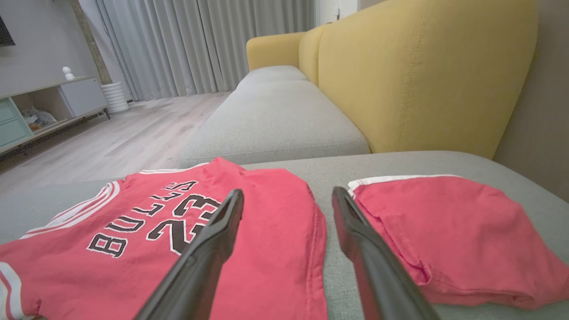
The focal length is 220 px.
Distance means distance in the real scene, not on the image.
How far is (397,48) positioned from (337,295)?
536 mm

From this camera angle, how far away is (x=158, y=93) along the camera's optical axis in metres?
3.381

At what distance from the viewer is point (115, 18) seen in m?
2.853

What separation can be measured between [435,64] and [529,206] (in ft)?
1.051

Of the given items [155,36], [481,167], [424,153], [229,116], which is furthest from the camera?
[155,36]

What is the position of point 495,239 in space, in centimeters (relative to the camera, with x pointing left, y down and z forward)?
(-19.5, 5.6, 19.6)

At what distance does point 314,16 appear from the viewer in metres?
2.949

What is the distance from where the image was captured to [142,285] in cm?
21.1

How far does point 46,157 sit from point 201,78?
222.4cm

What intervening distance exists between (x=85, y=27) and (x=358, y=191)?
12.000 ft

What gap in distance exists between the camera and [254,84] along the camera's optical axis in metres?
1.385

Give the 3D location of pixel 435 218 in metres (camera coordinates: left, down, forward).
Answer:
(-0.153, 0.040, 0.220)

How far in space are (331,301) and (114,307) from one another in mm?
198

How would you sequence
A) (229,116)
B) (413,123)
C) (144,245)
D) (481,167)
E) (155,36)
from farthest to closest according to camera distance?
(155,36)
(229,116)
(413,123)
(481,167)
(144,245)

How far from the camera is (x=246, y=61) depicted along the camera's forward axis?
10.656ft

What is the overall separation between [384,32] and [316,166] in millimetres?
413

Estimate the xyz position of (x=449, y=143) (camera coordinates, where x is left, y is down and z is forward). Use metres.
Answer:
(-0.405, -0.086, 0.530)

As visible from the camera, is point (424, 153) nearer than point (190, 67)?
Yes

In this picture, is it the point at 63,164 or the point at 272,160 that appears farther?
the point at 63,164

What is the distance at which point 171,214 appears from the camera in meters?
0.294

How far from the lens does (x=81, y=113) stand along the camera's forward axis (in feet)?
7.059

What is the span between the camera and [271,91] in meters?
1.108

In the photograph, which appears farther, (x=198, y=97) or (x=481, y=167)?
(x=198, y=97)
